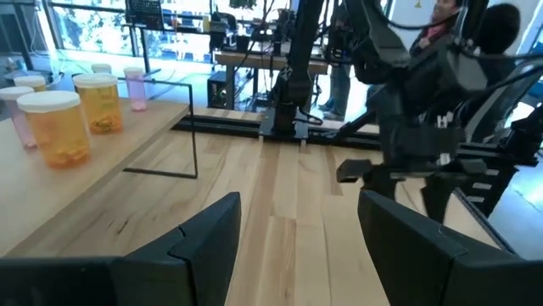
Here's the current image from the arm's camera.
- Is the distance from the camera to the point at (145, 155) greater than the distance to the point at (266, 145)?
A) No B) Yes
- A
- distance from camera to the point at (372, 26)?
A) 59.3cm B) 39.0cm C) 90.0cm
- B
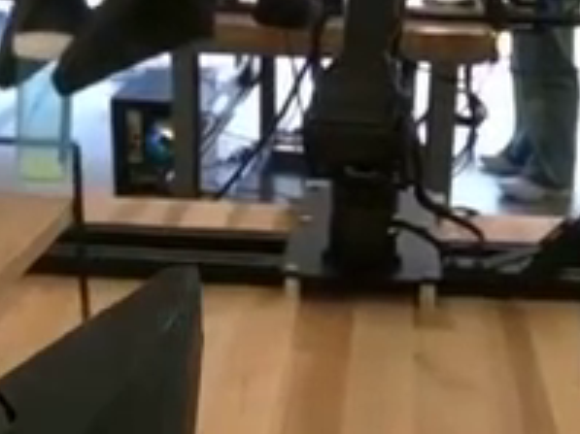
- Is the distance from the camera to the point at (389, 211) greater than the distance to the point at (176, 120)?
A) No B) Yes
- A
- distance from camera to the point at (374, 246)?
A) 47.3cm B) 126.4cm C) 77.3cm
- C
